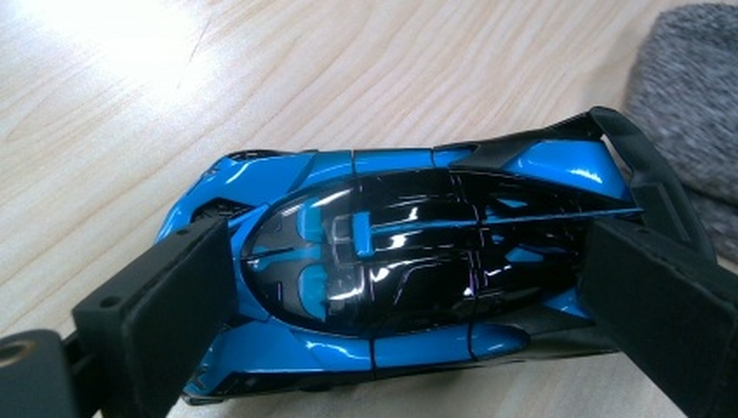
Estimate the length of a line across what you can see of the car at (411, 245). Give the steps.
Physical span ~ 6.2 cm
Endpoints: (400, 148), (427, 371)
Span in the image = sqrt((427 - 400)**2 + (371 - 148)**2) = 225 px
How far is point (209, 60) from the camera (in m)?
0.161
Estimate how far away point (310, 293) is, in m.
0.091
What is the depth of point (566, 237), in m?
0.096
